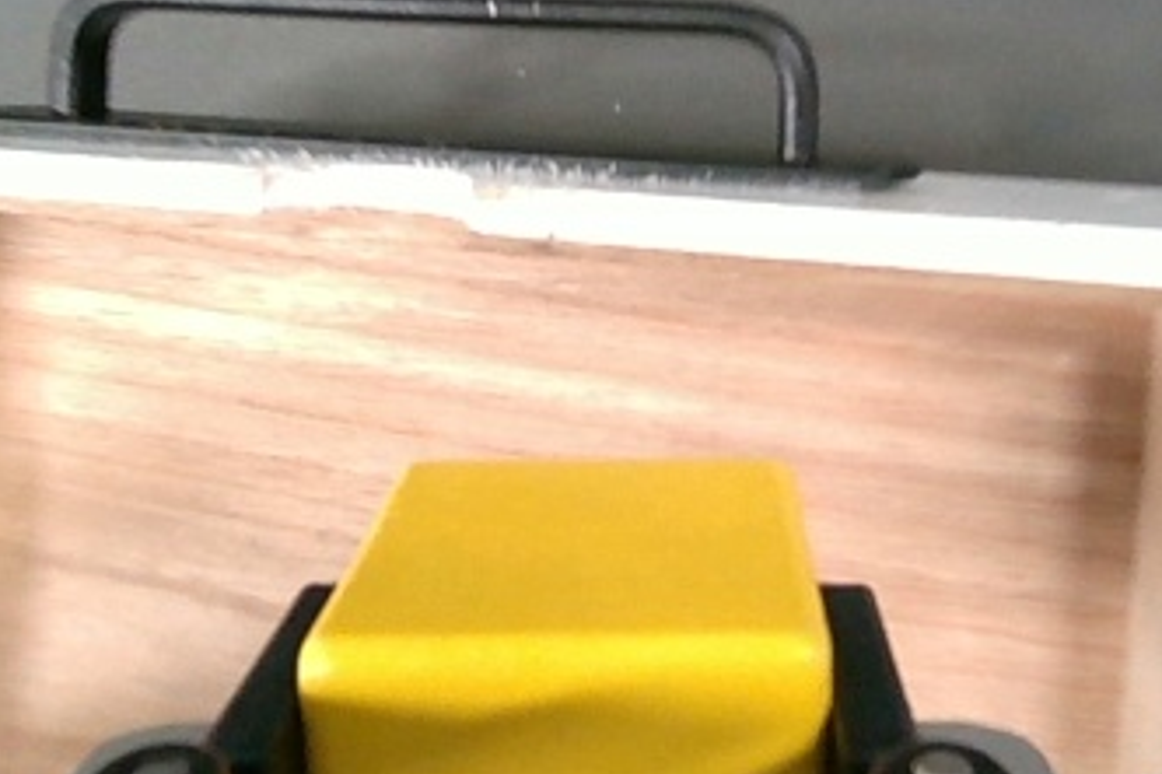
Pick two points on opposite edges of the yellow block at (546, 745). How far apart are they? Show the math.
True size ≈ 4.7 cm
Opposite edges: (309, 745), (820, 745)
Size in the image = 820 − 309 = 511 px
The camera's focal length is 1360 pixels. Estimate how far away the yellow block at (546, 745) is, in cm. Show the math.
Distance from the camera = focal length × true size / size in the image = 1360 × 4.7 / 511 = 12.5 cm
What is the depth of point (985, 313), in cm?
29.0
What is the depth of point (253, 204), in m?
0.248
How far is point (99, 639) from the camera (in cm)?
33.9
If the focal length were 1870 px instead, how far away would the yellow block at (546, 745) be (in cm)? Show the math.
Distance from the camera = focal length × true size / size in the image = 1870 × 4.7 / 511 = 17.2 cm
